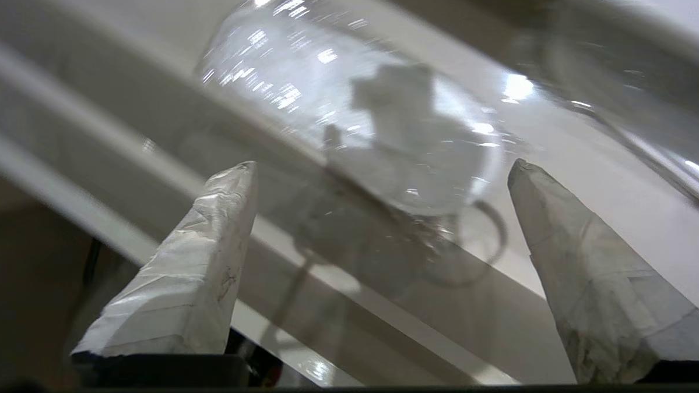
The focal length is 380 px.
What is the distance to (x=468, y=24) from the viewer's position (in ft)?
1.033

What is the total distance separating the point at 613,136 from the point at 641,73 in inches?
2.19

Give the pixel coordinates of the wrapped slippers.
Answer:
(352, 100)

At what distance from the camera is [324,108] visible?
0.348m

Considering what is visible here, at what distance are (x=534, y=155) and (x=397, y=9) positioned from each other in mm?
177

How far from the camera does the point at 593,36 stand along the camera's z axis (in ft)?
0.896

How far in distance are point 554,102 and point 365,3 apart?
18.5 cm

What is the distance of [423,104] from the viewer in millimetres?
322

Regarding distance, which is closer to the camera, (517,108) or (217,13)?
(517,108)

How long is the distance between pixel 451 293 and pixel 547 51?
0.230 m

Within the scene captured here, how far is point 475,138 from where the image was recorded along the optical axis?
1.039 feet

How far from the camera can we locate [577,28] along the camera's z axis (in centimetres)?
27.8

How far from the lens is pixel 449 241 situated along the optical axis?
0.365 meters

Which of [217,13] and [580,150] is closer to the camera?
[580,150]

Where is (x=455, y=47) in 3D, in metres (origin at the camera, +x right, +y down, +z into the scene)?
(0.092, -0.129, 0.322)

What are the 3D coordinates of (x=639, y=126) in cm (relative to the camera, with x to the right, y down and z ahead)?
(23.1, -5.6, 29.1)

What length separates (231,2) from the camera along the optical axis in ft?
1.237
